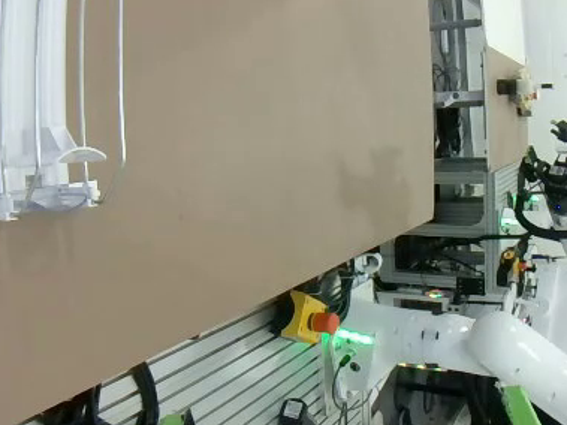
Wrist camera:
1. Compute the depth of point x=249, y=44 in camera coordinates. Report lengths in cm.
61.6cm from the camera.
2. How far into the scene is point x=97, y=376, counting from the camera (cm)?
Close to 44.5cm.
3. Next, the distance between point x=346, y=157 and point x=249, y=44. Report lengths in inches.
roughly 11.1in
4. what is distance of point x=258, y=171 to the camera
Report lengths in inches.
Roughly 25.3in from the viewpoint.
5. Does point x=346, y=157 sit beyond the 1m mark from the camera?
No.
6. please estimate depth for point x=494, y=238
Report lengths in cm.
Maybe 279.7cm.
